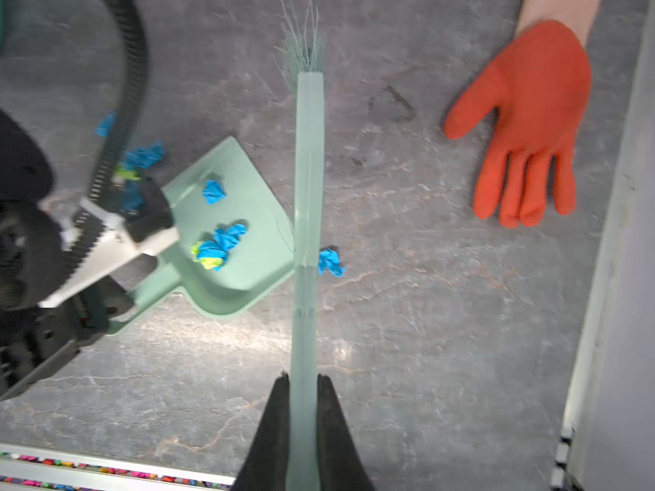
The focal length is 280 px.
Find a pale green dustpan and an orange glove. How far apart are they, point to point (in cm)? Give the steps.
Pale green dustpan: pixel (223, 292), depth ≈ 30.4 cm
Orange glove: pixel (534, 82), depth ≈ 25.4 cm
Gap across the image ≈ 35.6 cm
Depth gap = 30.4 − 25.4 = 5.0 cm
Total distance = √(gap across the image² + depth gap²) = √(35.6² + 5.0²) = 35.9 cm
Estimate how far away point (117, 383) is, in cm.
32.0
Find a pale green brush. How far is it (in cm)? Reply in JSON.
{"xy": [302, 466], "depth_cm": 7.1}
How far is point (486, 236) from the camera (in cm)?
29.0
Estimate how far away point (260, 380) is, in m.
0.313
